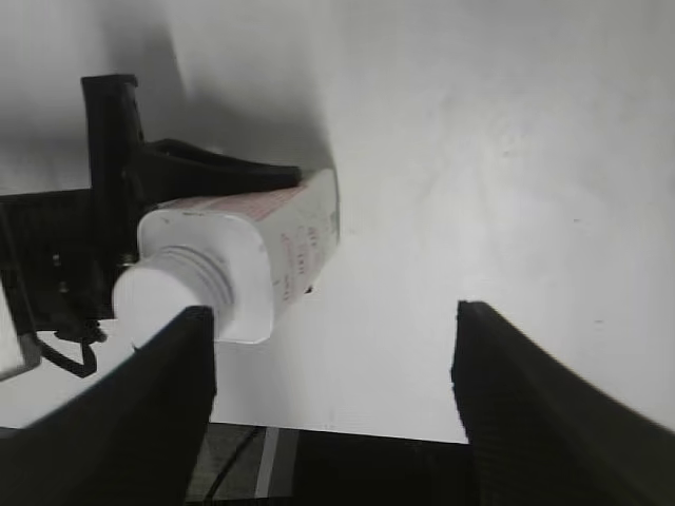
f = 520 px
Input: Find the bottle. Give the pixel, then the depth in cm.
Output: [281, 248], 21.1 cm
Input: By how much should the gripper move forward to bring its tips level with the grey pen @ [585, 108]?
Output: no grey pen visible
